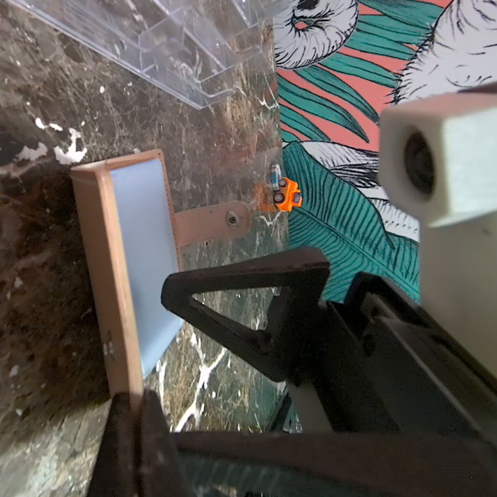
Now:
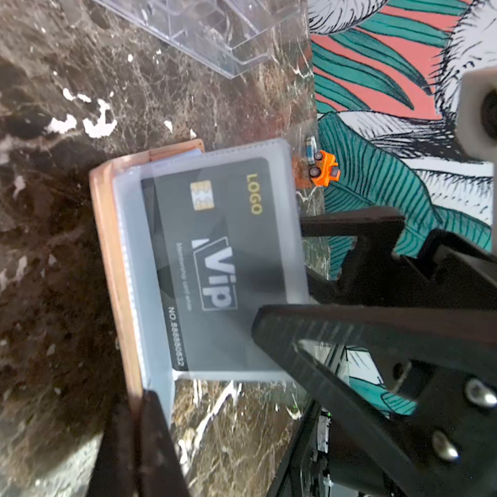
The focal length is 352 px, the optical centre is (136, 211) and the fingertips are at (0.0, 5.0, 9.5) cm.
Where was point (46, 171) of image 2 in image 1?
[16, 196]
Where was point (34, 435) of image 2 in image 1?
out of view
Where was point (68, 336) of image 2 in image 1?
[31, 358]
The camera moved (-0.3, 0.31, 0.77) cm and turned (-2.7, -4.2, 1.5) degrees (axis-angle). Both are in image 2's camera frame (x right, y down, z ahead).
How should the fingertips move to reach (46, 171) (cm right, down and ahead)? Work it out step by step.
In image 1: (16, 196)
Lens distortion: small, but non-square pixels can throw off triangulation
Depth ≈ 12.3 cm
Right of the camera = (x − centre x) × depth / focal length = (46 − 136) × 12.3 / 352 = -3.1 cm
Down from the camera = (y − centre y) × depth / focal length = (171 − 211) × 12.3 / 352 = -1.4 cm
Offset = (right, down, depth) − fingertips = (-3.1, -1.4, 12.3) − (0.0, 5.0, 9.5) = (-3.1, -6.4, 2.8) cm
Between the fingers? no
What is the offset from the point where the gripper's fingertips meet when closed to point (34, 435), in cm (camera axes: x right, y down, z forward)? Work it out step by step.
In image 1: out of view, so can't triangulate
Depth ≈ 11.2 cm
Right of the camera ≈ -3.2 cm
Down from the camera ≈ 6.7 cm
Offset = (right, down, depth) − fingertips = (-3.2, 6.7, 11.2) − (0.0, 5.0, 9.5) = (-3.2, 1.7, 1.7) cm
Between the fingers? no
